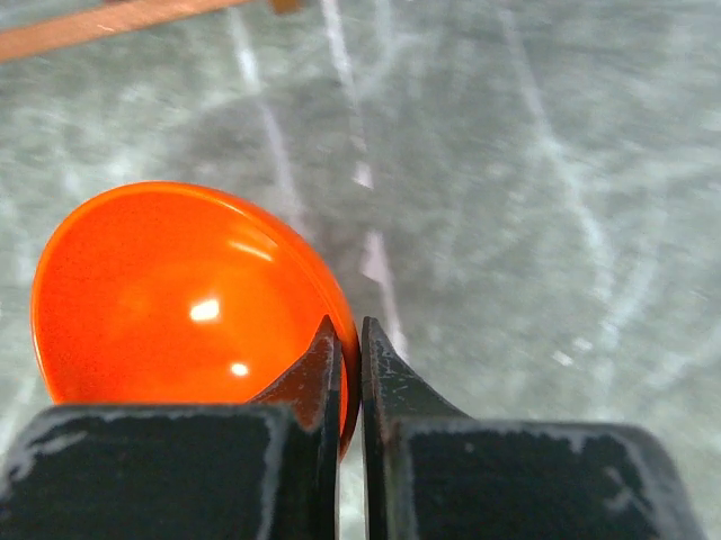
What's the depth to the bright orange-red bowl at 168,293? Estimated at 6.3 in.
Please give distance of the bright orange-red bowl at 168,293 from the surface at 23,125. About 4.3 in apart.
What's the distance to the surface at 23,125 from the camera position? About 7.5 in from the camera.
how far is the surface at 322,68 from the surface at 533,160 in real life They're about 3.8 in apart.
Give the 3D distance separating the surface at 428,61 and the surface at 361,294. Estimated: 4.0 in.
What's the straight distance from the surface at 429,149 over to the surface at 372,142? I get 1.0 in.
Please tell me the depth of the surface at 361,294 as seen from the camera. About 7.5 in from the camera.
